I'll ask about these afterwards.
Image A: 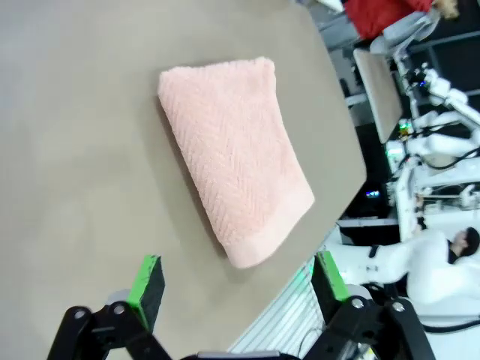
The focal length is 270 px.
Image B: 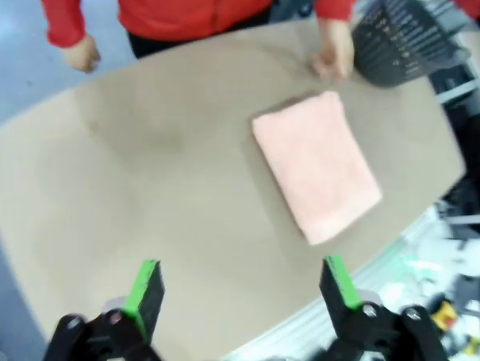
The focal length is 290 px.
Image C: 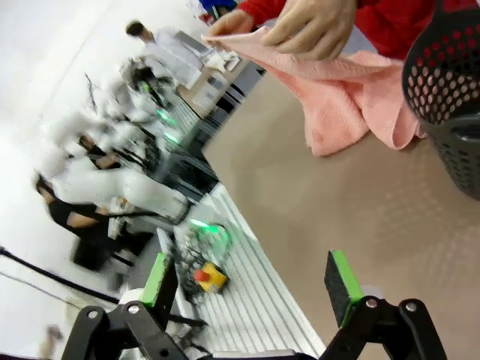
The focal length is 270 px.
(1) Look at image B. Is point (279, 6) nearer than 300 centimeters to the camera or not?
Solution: yes
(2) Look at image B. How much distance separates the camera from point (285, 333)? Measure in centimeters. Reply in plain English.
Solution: Somewhere near 66.4 centimeters.
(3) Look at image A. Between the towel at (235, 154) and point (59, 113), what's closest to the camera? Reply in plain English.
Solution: Point (59, 113) is the nearer one.
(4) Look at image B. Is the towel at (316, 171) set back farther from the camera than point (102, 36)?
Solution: no
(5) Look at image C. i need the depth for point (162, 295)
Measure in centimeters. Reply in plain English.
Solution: Roughly 11.0 centimeters from the viewpoint.
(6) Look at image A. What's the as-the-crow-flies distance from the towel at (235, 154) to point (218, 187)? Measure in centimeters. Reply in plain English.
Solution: My estimate is 4.9 centimeters.
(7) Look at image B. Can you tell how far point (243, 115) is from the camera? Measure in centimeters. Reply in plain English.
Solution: It's 56.6 centimeters away.
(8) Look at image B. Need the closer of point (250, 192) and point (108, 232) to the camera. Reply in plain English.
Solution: That would be point (108, 232).
